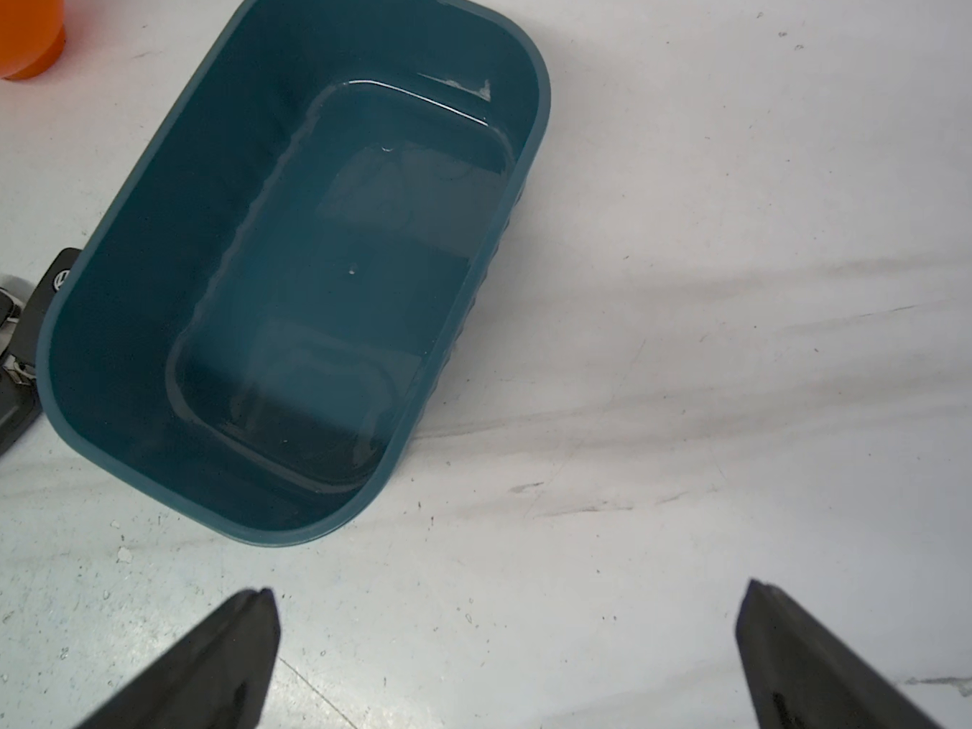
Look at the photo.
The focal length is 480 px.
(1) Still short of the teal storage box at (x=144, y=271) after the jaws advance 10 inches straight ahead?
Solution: No.
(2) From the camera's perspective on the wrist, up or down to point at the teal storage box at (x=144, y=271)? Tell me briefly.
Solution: Up, in its own frame.
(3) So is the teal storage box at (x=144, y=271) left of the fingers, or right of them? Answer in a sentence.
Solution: Pretty sure it's left.
